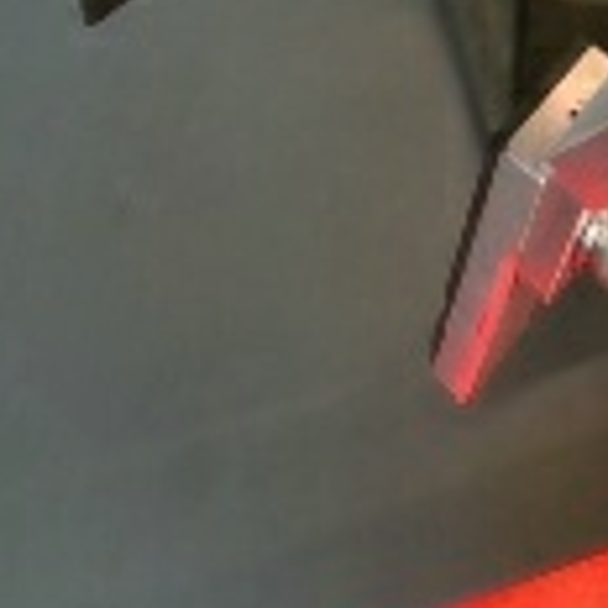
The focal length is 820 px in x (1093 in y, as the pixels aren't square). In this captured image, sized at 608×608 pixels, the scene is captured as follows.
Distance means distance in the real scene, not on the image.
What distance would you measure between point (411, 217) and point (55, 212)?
12.3 cm

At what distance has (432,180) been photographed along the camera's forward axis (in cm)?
26.0

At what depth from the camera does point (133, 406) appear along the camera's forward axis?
0.247 meters

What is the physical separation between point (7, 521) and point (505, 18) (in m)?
0.196

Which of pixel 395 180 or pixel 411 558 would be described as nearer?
pixel 411 558

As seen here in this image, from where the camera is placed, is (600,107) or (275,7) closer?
(600,107)

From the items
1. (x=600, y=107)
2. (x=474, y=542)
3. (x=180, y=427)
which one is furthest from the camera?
(x=180, y=427)

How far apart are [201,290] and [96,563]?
0.071 metres

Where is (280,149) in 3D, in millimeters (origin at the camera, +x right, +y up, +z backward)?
(-8, 39, -276)

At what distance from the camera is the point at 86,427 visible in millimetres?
247

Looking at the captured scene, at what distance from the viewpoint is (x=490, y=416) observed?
22.7 centimetres

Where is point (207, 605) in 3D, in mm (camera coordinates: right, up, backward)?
(-26, -61, -220)

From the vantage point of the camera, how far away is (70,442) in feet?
0.808

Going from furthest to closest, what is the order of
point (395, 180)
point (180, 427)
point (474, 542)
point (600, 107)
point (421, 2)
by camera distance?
point (421, 2) → point (395, 180) → point (180, 427) → point (474, 542) → point (600, 107)

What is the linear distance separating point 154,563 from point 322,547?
47 mm

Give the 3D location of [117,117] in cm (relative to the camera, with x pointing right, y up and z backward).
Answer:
(-6.8, 5.1, -29.5)

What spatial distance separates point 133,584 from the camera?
0.225 meters

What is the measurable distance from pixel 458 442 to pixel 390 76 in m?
0.101

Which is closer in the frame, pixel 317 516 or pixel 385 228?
pixel 317 516

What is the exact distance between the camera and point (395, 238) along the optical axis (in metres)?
0.254

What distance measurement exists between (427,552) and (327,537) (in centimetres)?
2.6

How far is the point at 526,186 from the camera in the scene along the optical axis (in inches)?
4.23

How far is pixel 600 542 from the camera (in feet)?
0.689
